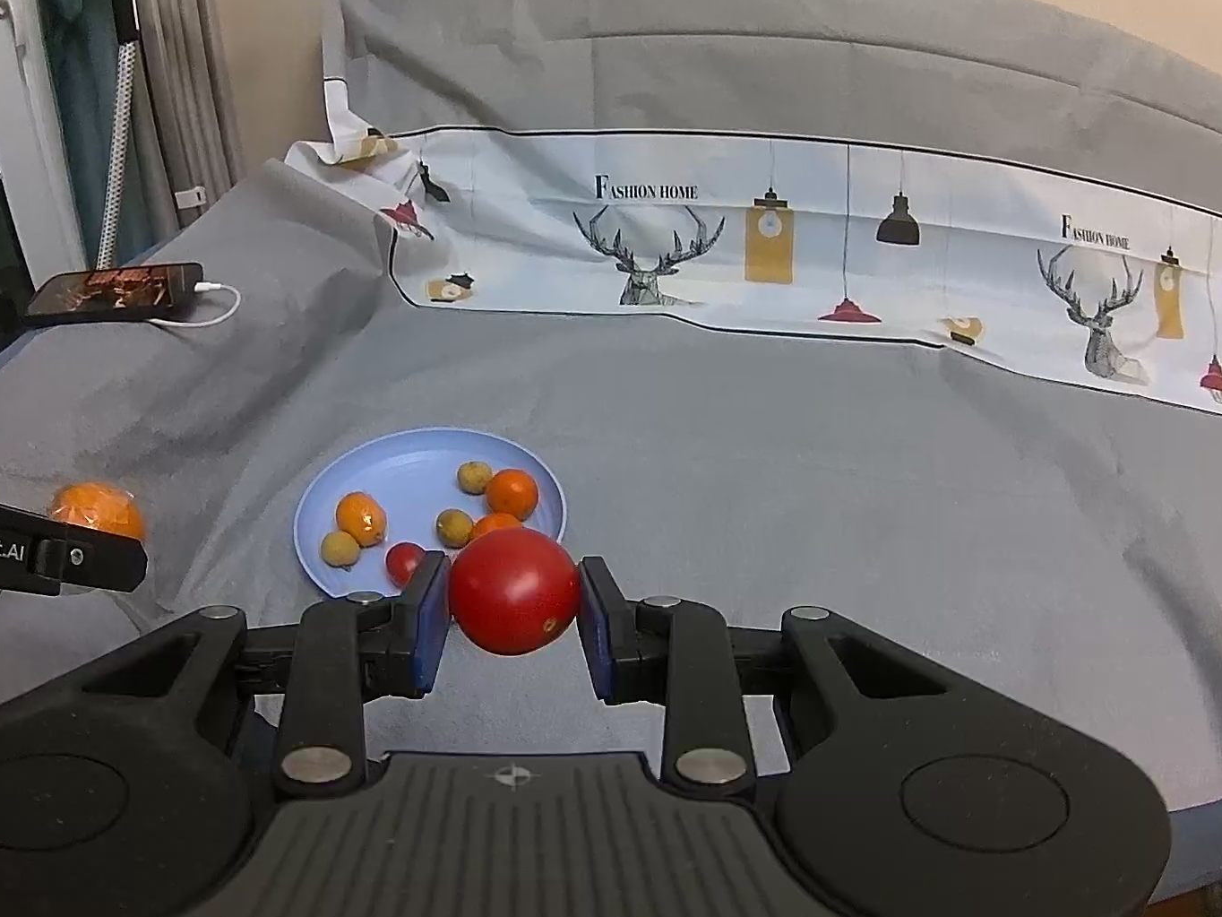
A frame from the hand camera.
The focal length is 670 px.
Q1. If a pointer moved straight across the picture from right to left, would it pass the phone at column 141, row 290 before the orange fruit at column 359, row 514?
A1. no

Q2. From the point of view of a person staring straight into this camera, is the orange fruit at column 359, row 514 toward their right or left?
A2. right

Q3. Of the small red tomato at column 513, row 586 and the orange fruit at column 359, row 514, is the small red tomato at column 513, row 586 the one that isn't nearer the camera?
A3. no

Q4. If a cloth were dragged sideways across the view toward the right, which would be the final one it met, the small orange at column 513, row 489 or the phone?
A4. the small orange

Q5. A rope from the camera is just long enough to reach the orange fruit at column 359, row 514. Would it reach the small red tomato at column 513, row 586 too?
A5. yes

